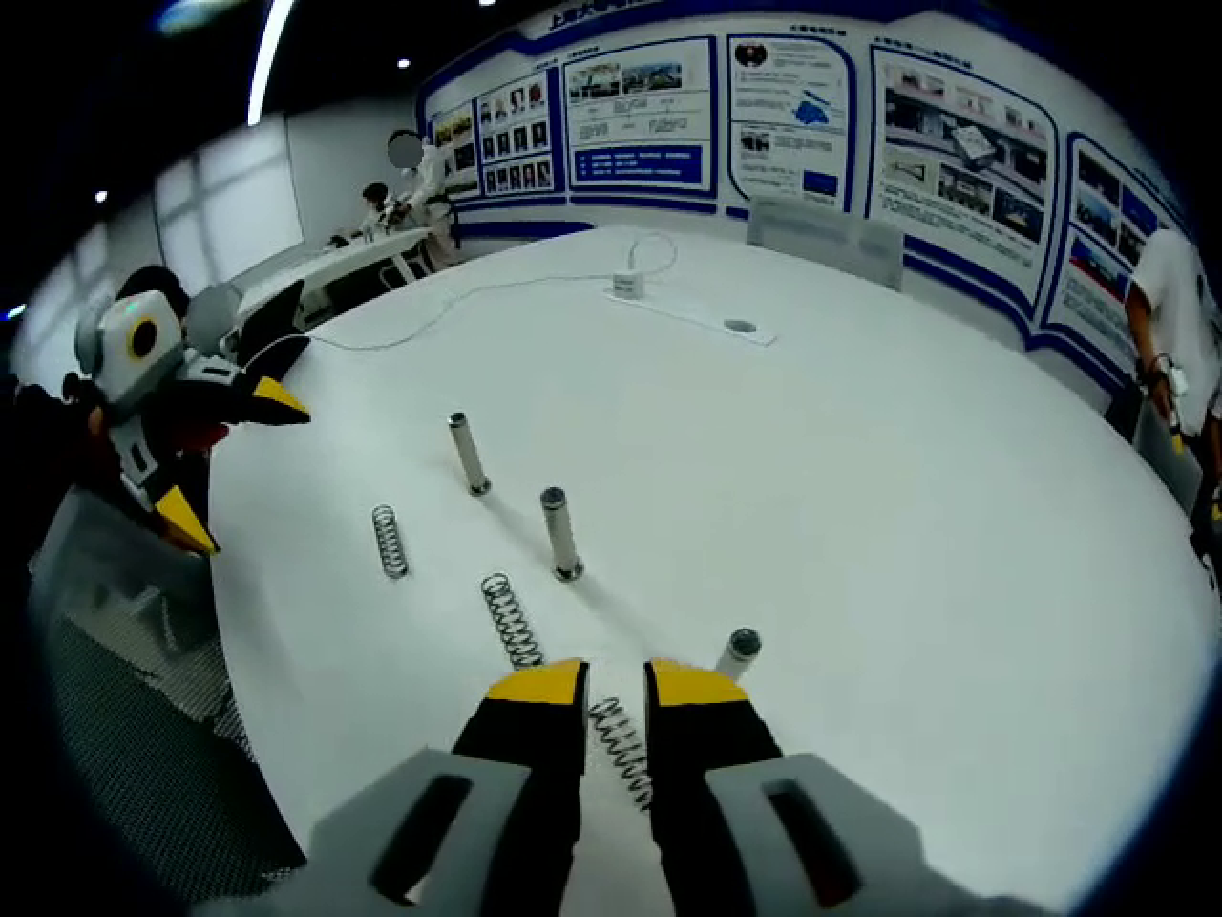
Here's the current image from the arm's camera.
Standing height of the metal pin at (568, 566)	0.058 meters.
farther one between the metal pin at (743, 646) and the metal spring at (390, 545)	The metal spring.
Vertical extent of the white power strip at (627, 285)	0.034 meters.
